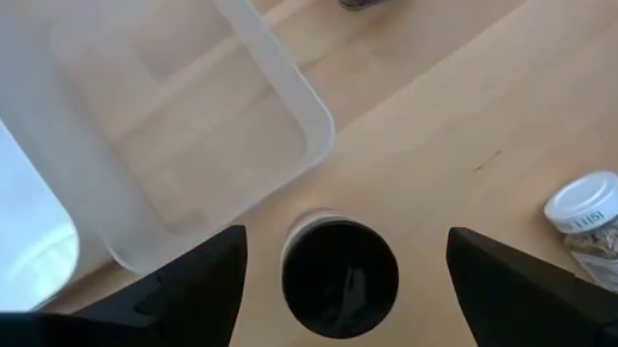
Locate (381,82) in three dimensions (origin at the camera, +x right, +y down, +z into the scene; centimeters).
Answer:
(5.0, -6.3, 26.6)

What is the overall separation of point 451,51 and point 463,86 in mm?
25

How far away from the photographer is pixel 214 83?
26.1 centimetres

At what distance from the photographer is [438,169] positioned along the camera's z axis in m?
0.265

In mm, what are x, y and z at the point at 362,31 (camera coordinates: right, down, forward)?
(37, -98, 268)

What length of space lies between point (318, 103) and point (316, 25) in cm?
5.5

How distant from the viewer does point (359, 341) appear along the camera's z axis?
259 millimetres

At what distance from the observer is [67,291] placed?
0.251 meters

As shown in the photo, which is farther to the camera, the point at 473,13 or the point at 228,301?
the point at 473,13

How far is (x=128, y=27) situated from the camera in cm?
26.1

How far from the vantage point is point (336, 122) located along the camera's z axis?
10.39 inches

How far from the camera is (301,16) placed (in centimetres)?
26.6

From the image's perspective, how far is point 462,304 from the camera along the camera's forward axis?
98 mm

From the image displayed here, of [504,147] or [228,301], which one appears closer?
[228,301]

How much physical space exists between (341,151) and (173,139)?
11.4 cm

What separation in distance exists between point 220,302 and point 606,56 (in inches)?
12.54
